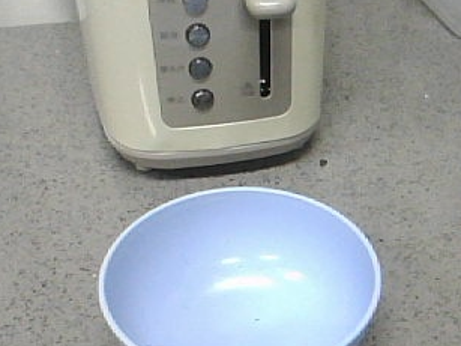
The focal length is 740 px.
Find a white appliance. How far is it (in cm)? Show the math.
Pixel: (206, 35)
Opposite edges: (87, 57), (322, 57)
Apparent size = 322 - 87 = 235 px
Physical size ≈ 14.5 cm
Depth = focal length × physical size / apparent size = 740 × 14.5 / 235 = 45.7 cm
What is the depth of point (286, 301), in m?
0.404
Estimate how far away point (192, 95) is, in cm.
45.2
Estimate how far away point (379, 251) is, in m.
0.452
